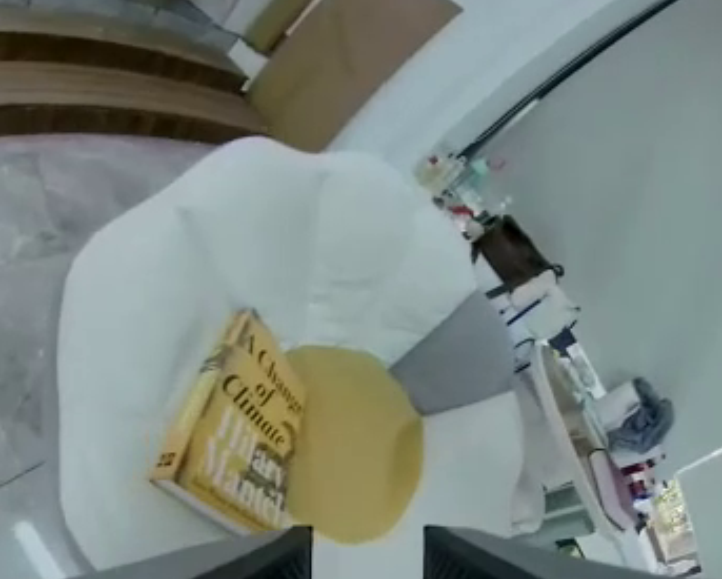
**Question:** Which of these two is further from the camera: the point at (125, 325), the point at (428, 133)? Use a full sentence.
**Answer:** Of the point at (125, 325) and the point at (428, 133), the one farther from the camera is the point at (428, 133).

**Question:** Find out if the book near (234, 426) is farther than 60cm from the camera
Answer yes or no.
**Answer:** No

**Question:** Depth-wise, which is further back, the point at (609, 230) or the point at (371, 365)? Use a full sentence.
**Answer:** Between the point at (609, 230) and the point at (371, 365), the more distant from the lens is the point at (609, 230).

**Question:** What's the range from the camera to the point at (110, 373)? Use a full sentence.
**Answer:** From where the picture was taken, the point at (110, 373) is about 23.5cm away.

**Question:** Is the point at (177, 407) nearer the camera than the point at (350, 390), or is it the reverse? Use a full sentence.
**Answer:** Of the point at (350, 390) and the point at (177, 407), the one nearer the lens is the point at (177, 407).

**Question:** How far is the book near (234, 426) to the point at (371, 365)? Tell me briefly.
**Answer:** The book near (234, 426) and the point at (371, 365) are 39.3cm apart.

